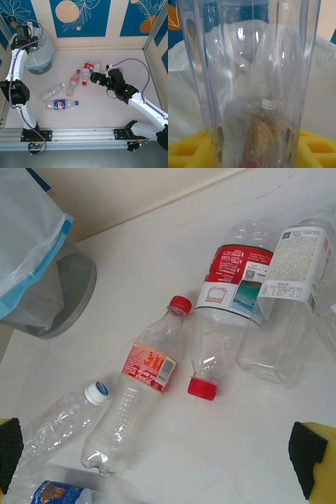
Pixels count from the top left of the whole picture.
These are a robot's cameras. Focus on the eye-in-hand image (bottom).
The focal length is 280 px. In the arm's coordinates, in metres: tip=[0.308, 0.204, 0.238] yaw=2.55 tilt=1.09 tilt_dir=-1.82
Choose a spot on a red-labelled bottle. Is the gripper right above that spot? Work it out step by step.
Red-labelled bottle: at (227, 308)
Going straight down, the gripper lands at: (284, 472)
Gap right in the image ≈ -0.017 m
Gap up in the image ≈ 0.165 m
Image right, in the arm's axes = (cos(yaw), sin(yaw)) = (cos(2.55), sin(2.55)) = (-0.830, 0.558)
Image up, in the arm's axes = (-sin(yaw), cos(yaw)) = (-0.558, -0.830)
Move = gap right × image right + gap up × image up = -0.017 × (-0.830, 0.558) + 0.165 × (-0.558, -0.830) = (-0.078, -0.146) m
Target = tip + move = (0.308, 0.204) + (-0.078, -0.146) = (0.230, 0.058) m
Length of the move = √((-0.078)² + (-0.146)²) = 0.166 m
Lined up (within 0.02 m)? 0.166 ≥ 0.02, so no
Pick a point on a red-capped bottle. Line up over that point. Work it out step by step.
Red-capped bottle: at (139, 378)
Going straight down, the gripper lands at: (284, 472)
Gap right in the image ≈ -0.130 m
Gap up in the image ≈ 0.103 m
Image right, in the arm's axes = (cos(yaw), sin(yaw)) = (cos(2.55), sin(2.55)) = (-0.830, 0.558)
Image up, in the arm's axes = (-sin(yaw), cos(yaw)) = (-0.558, -0.830)
Move = gap right × image right + gap up × image up = -0.130 × (-0.830, 0.558) + 0.103 × (-0.558, -0.830) = (0.050, -0.158) m
Target = tip + move = (0.308, 0.204) + (0.050, -0.158) = (0.358, 0.046) m
Length of the move = √(0.050² + (-0.158)²) = 0.166 m
Already lined up (within 0.02 m)? 0.166 ≥ 0.02, so no
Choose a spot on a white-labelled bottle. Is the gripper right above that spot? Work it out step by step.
White-labelled bottle: at (286, 294)
Going straight down, the gripper lands at: (284, 472)
Gap right in the image ≈ 0.046 m
Gap up in the image ≈ 0.144 m
Image right, in the arm's axes = (cos(yaw), sin(yaw)) = (cos(2.55), sin(2.55)) = (-0.830, 0.558)
Image up, in the arm's axes = (-sin(yaw), cos(yaw)) = (-0.558, -0.830)
Move = gap right × image right + gap up × image up = 0.046 × (-0.830, 0.558) + 0.144 × (-0.558, -0.830) = (-0.119, -0.094) m
Target = tip + move = (0.308, 0.204) + (-0.119, -0.094) = (0.189, 0.110) m
Length of the move = √((-0.119)² + (-0.094)²) = 0.152 m
Lined up (within 0.02 m)? 0.152 ≥ 0.02, so no
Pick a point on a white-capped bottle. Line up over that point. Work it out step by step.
White-capped bottle: at (62, 420)
Going straight down, the gripper lands at: (284, 472)
Gap right in the image ≈ -0.279 m
Gap up in the image ≈ 0.074 m
Image right, in the arm's axes = (cos(yaw), sin(yaw)) = (cos(2.55), sin(2.55)) = (-0.830, 0.558)
Image up, in the arm's axes = (-sin(yaw), cos(yaw)) = (-0.558, -0.830)
Move = gap right × image right + gap up × image up = -0.279 × (-0.830, 0.558) + 0.074 × (-0.558, -0.830) = (0.190, -0.217) m
Target = tip + move = (0.308, 0.204) + (0.190, -0.217) = (0.498, -0.013) m
Length of the move = √(0.190² + (-0.217)²) = 0.288 m
Already lined up (within 0.02 m)? 0.288 ≥ 0.02, so no
